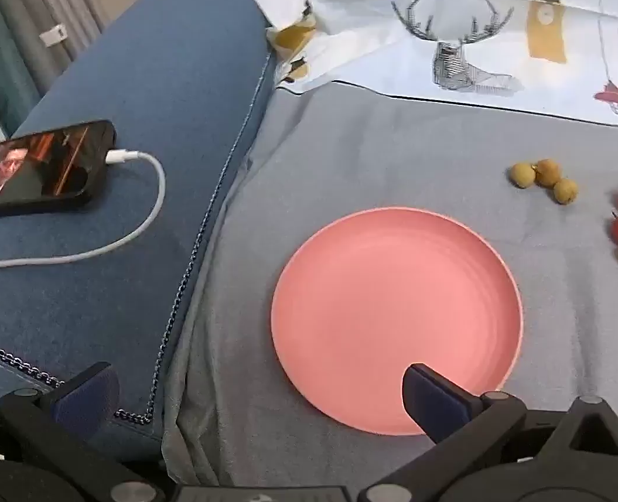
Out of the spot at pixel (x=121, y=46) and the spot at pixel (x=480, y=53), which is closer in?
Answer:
The spot at pixel (x=121, y=46)
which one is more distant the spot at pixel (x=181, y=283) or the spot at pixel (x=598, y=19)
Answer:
The spot at pixel (x=598, y=19)
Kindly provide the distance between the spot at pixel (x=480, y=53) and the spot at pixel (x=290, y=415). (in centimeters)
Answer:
Roughly 53.2 centimeters
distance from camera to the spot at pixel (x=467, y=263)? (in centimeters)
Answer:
Roughly 36.0 centimeters
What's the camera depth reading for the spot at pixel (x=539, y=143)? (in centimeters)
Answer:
Roughly 45.3 centimeters
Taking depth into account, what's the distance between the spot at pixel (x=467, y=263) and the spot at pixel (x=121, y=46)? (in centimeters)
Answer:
Roughly 40.1 centimeters
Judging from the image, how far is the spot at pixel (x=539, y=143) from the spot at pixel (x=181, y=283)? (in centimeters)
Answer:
Roughly 42.3 centimeters
